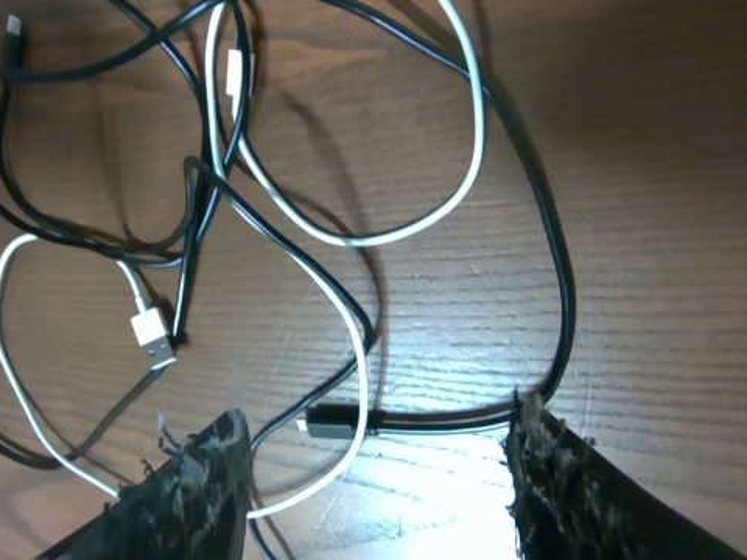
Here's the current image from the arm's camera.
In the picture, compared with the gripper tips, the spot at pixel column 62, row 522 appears lower.
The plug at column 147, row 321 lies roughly 17.1cm from the fingertips.
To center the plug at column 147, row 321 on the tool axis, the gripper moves 10.2cm to the left and 4.4cm down.
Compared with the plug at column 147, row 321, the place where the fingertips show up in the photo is lower.
